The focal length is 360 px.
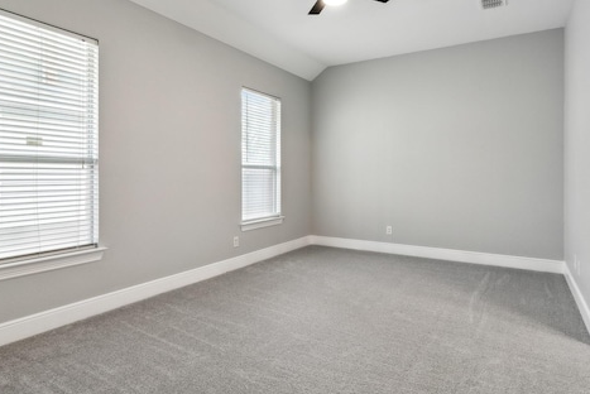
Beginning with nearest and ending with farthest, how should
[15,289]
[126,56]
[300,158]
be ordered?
1. [15,289]
2. [126,56]
3. [300,158]

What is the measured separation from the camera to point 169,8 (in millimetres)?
3494

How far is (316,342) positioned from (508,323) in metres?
1.56

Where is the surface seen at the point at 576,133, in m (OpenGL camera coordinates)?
(2.58, 0.59, -3.20)

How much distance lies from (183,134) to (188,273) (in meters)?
1.48

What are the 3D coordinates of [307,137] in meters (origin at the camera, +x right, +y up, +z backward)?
(0.22, 1.01, -5.94)

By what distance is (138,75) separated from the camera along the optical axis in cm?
337

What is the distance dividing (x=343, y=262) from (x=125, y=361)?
3050 mm

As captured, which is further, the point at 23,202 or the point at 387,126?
the point at 387,126

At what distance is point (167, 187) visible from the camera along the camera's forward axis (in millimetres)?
3724

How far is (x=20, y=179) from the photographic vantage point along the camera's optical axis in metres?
2.67

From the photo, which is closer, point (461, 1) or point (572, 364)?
point (572, 364)

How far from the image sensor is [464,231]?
486 cm

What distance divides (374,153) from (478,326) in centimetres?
310

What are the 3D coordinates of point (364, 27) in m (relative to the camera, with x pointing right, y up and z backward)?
(0.84, 2.06, -4.20)

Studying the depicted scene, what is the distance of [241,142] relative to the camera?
184 inches

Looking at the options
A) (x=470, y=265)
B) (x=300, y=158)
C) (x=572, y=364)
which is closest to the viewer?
(x=572, y=364)

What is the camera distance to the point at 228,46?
4332 millimetres

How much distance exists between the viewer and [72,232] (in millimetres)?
3020

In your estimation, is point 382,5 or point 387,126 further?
point 387,126

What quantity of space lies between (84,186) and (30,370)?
1361mm

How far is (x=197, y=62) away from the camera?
396 cm

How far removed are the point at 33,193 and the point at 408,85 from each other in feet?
15.0
